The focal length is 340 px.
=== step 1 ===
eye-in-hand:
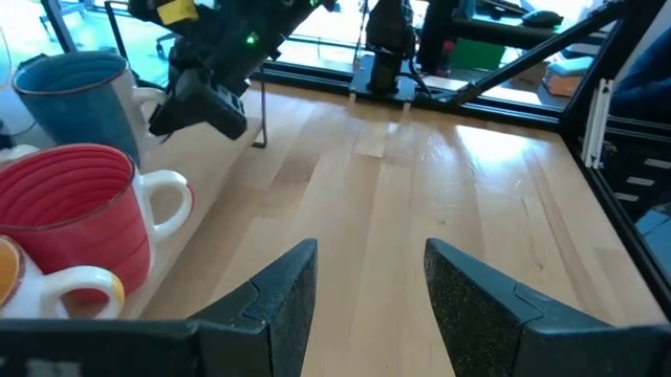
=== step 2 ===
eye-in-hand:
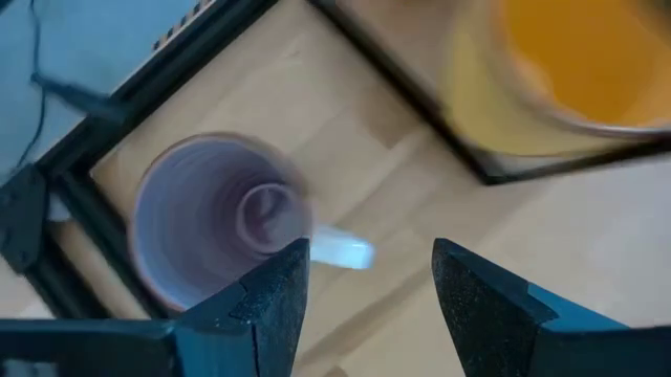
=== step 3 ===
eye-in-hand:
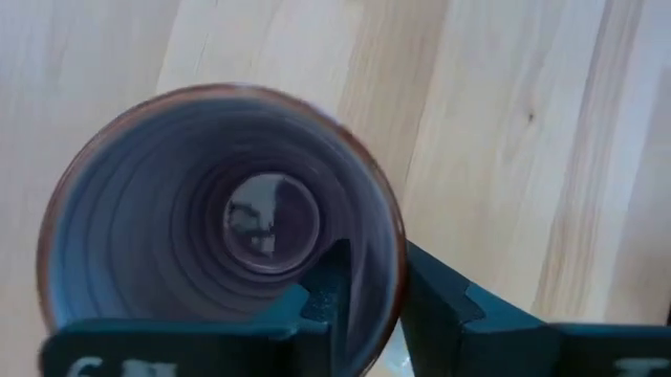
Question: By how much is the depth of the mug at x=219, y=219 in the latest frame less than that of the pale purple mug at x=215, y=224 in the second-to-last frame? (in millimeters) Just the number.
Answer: 48

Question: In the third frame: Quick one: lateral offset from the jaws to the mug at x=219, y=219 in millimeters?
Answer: 70 to the left

